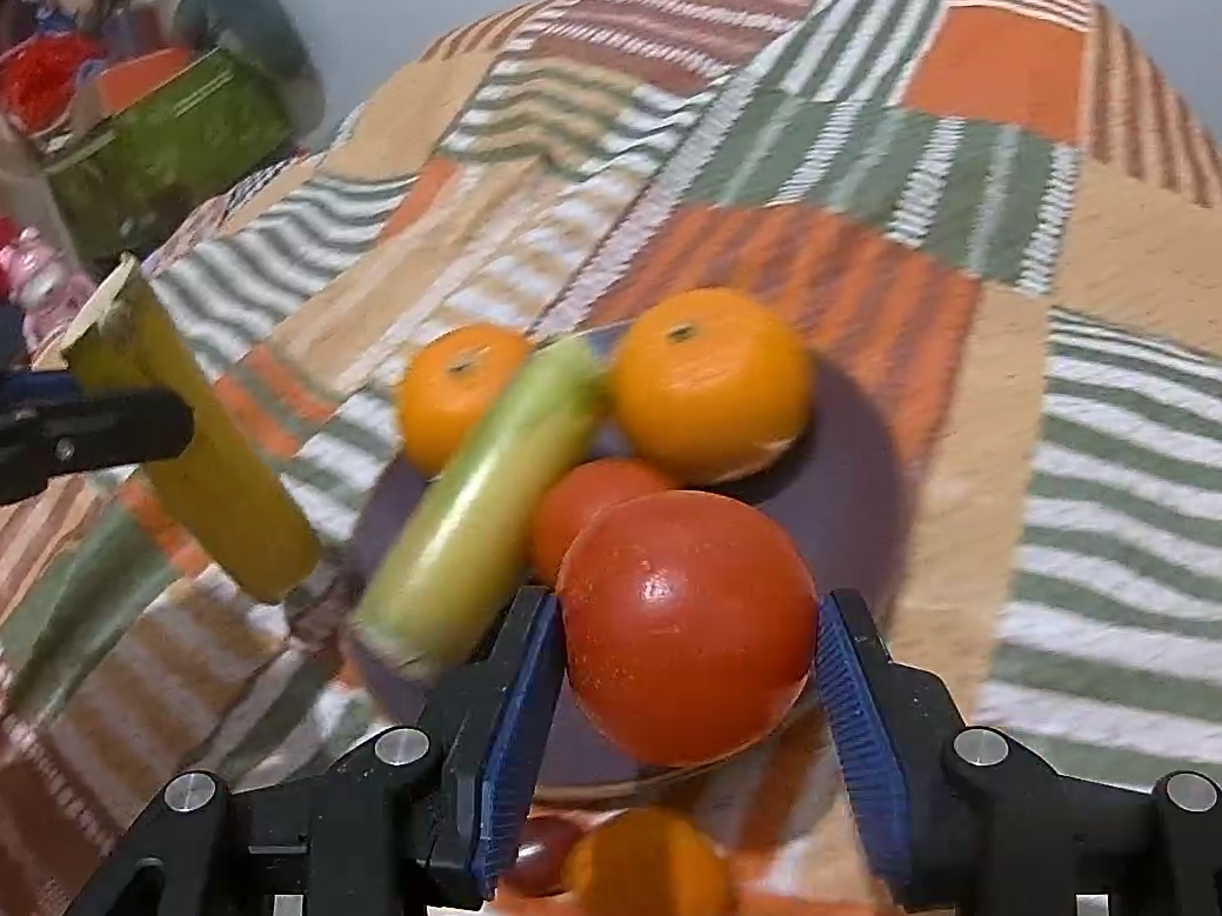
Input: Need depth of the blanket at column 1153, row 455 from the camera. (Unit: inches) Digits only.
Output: 8.8
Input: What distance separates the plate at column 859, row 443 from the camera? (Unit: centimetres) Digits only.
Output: 23.0
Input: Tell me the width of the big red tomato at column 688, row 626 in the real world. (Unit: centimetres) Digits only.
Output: 3.9
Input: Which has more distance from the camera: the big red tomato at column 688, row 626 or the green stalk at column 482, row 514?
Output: green stalk
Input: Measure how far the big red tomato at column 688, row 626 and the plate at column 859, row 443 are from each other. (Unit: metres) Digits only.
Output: 0.143
